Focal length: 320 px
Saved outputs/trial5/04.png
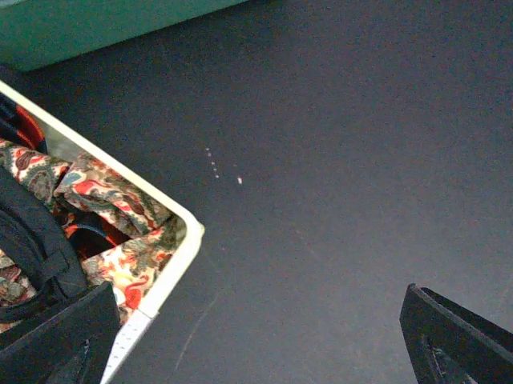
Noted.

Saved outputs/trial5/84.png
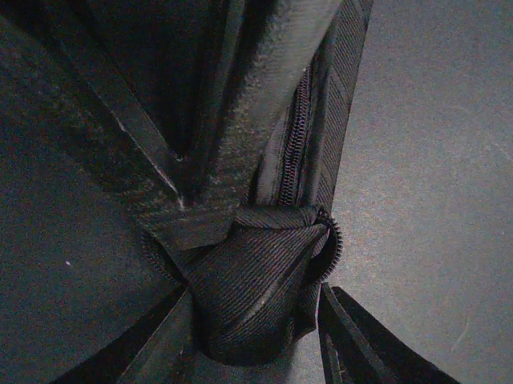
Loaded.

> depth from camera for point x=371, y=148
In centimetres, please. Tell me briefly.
Around 11.2 centimetres.
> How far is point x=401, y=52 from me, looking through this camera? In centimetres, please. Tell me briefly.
11.6 centimetres, roughly.
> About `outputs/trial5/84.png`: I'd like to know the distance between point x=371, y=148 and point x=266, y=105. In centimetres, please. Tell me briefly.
Looks like 7.1 centimetres.
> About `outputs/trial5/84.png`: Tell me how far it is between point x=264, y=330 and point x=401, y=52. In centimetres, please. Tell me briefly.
10.9 centimetres
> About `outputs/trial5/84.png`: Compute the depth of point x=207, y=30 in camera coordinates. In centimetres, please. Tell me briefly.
10.4 centimetres or so.
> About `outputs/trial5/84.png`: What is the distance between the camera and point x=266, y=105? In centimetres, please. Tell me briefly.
Looks like 5.2 centimetres.
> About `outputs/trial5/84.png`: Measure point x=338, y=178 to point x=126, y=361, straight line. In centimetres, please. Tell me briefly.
The distance is about 8.2 centimetres.
